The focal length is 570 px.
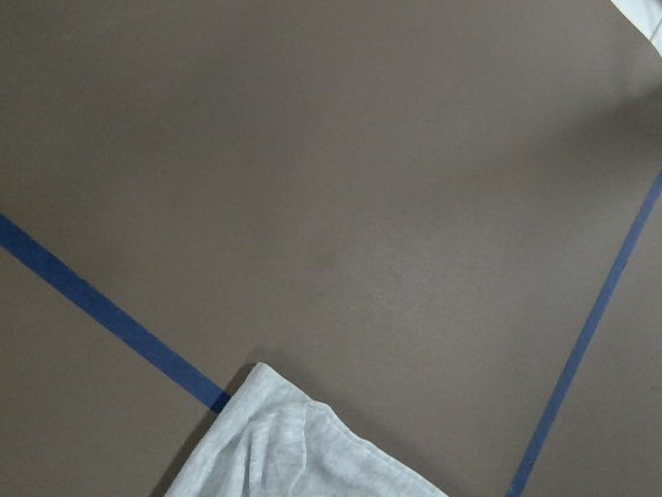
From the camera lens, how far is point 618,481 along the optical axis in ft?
1.21

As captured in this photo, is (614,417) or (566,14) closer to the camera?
(614,417)

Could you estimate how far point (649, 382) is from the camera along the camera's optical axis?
39.3 cm

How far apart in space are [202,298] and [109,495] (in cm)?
9.0

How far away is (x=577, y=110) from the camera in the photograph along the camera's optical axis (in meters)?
0.40

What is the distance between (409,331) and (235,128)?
14.1 centimetres

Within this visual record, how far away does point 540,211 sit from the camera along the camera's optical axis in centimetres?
36.7

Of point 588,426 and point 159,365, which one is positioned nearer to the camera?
point 159,365

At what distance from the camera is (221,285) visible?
0.26 m

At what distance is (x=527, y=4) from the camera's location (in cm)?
38.9

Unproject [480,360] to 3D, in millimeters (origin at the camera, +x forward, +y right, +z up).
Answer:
(329, 86, -65)

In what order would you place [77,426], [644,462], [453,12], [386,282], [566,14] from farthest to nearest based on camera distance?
[566,14]
[644,462]
[453,12]
[386,282]
[77,426]

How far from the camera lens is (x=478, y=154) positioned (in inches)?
13.74

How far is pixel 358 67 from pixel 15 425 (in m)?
0.24

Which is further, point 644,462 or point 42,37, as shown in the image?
point 644,462

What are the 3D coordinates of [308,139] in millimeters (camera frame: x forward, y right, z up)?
(296, -12, 57)

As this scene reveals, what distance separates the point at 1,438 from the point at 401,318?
0.19 meters

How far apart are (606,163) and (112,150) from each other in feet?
1.07

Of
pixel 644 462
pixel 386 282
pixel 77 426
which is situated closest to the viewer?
pixel 77 426

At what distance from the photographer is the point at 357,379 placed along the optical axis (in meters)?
0.29

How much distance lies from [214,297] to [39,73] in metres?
0.12

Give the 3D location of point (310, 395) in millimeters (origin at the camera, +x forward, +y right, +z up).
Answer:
(279, -10, -72)

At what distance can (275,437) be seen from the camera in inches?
9.93
